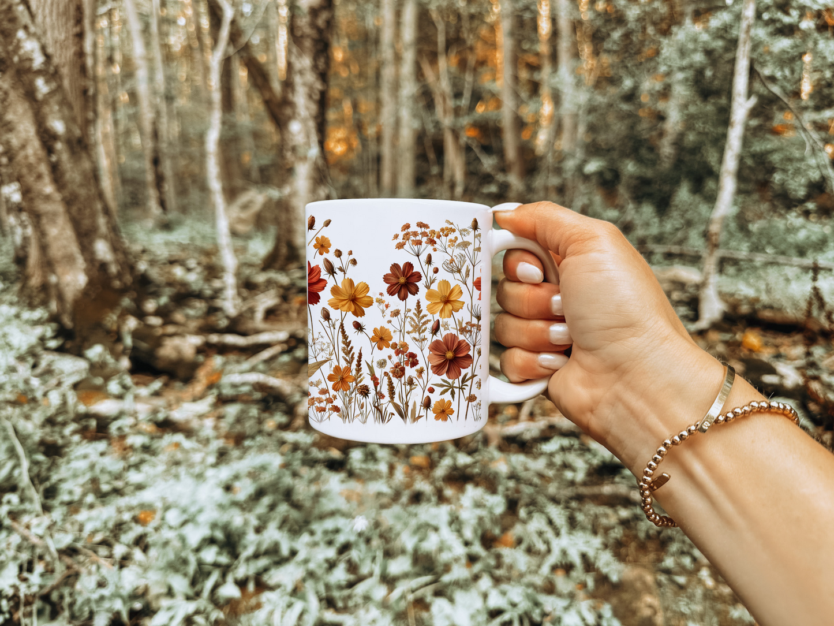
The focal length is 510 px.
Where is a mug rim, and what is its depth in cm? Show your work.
Position in the image: (386, 202)
Edges: (307, 202), (488, 206)
Apparent size = √((488 − 307)² + (206 − 202)²) = 181 px
Physical size ≈ 7.1 cm
Depth = focal length × physical size / apparent size = 510 × 7.1 / 181 = 20.0 cm
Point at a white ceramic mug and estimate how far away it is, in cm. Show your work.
Position in the image: (404, 319)
Edges: (404, 201), (404, 442)
Apparent size = 442 − 201 = 241 px
Physical size ≈ 9.7 cm
Depth = focal length × physical size / apparent size = 510 × 9.7 / 241 = 20.5 cm
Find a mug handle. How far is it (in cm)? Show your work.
Position in the image: (549, 276)
Edges: (515, 401), (516, 204)
Apparent size = √((516 − 515)² + (401 − 204)²) = 197 px
Physical size ≈ 9.2 cm
Depth = focal length × physical size / apparent size = 510 × 9.2 / 197 = 23.8 cm
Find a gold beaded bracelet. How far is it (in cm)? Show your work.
Position in the image: (680, 438)
Edges: (640, 494), (782, 402)
Apparent size = √((782 − 640)² + (494 − 402)²) = 169 px
Physical size ≈ 7.3 cm
Depth = focal length × physical size / apparent size = 510 × 7.3 / 169 = 22.0 cm
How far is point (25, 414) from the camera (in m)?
0.34
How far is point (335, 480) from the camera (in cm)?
36.8
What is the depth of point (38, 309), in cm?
36.7
